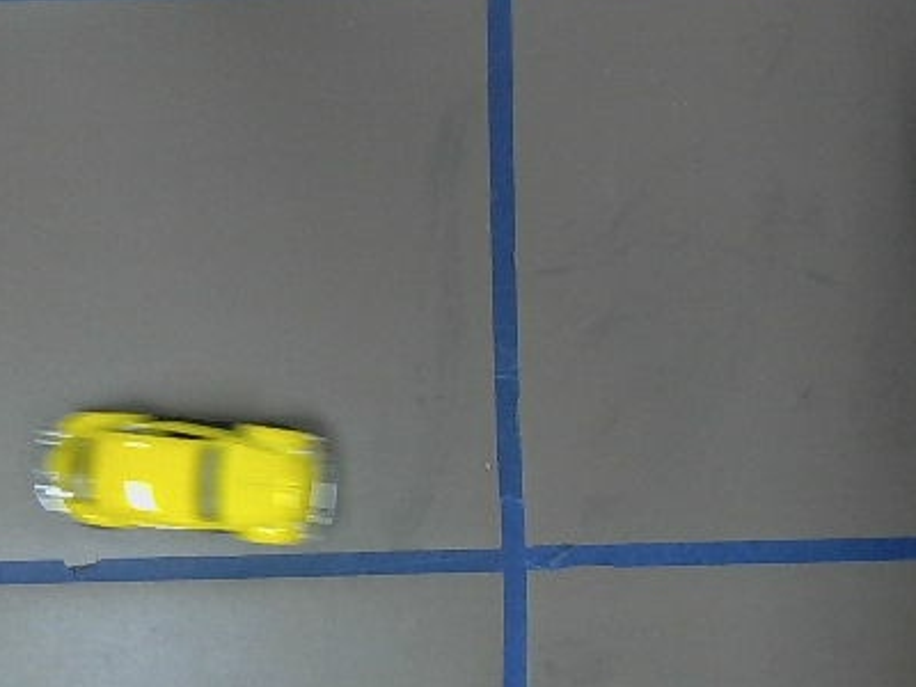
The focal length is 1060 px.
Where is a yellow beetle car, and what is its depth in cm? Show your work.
Location: (257, 484)
Edge pixels: (44, 461), (336, 491)
Size in pixels = √((336 - 44)² + (491 - 461)²) = 294 px
Physical size ≈ 11.9 cm
Distance from the camera = focal length × physical size / size in pixels = 1060 × 11.9 / 294 = 42.9 cm
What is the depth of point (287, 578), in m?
0.459
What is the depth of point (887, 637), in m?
0.464
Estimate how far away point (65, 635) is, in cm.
46.0
